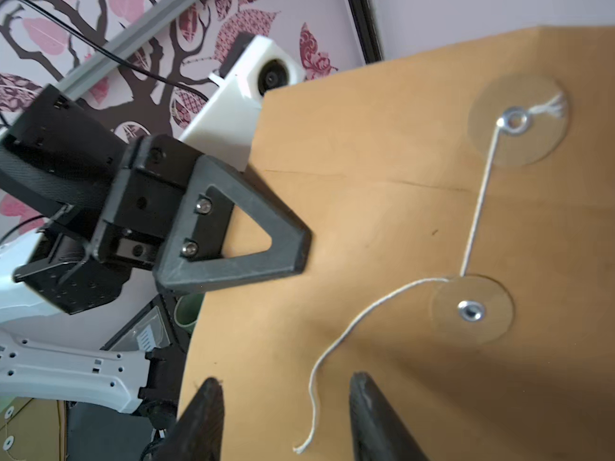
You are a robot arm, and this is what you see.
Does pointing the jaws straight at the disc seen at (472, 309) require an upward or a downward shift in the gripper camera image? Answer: up
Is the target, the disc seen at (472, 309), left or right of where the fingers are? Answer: right
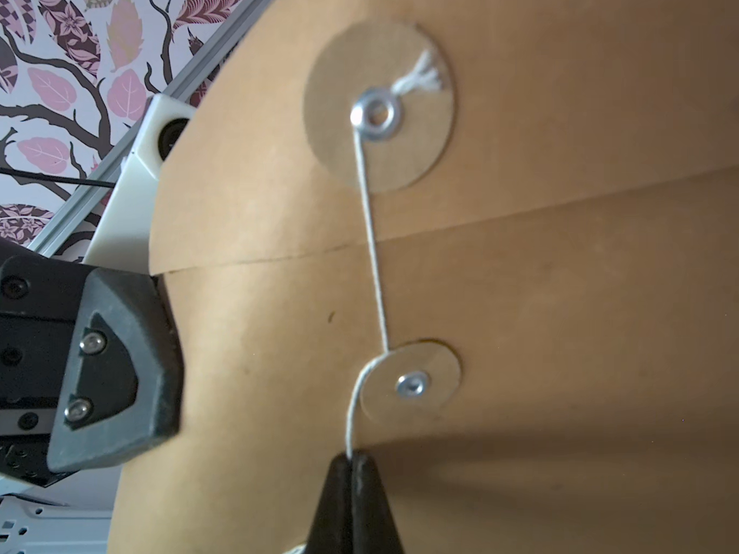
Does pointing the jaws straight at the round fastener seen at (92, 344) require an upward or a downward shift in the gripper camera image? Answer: up
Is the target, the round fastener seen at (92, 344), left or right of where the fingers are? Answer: left
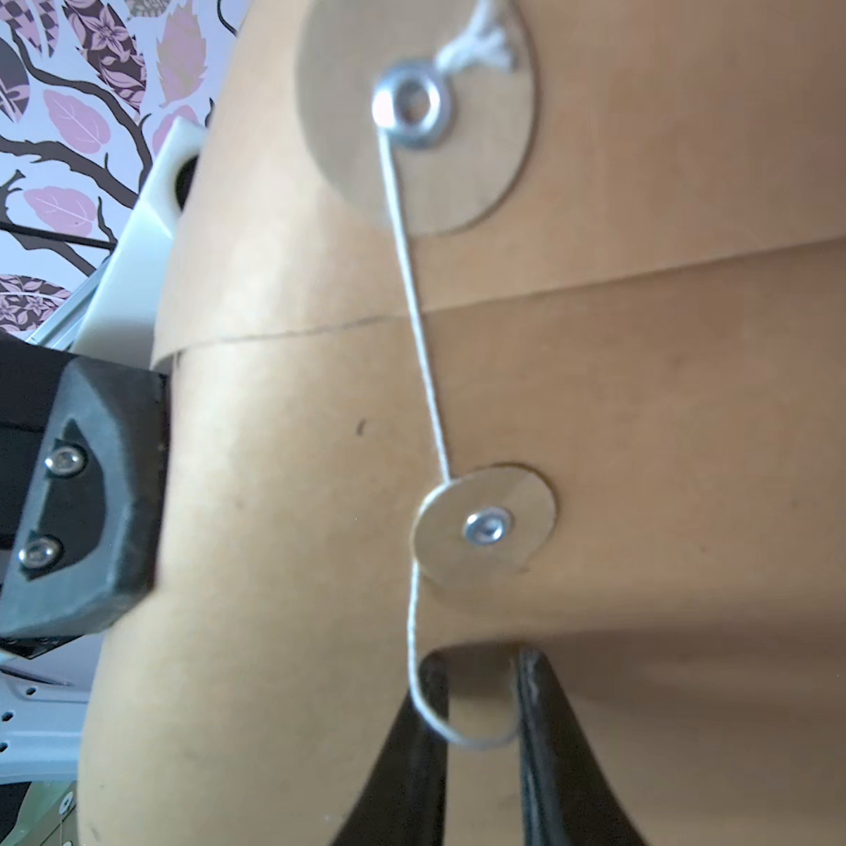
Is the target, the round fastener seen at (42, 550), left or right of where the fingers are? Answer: left
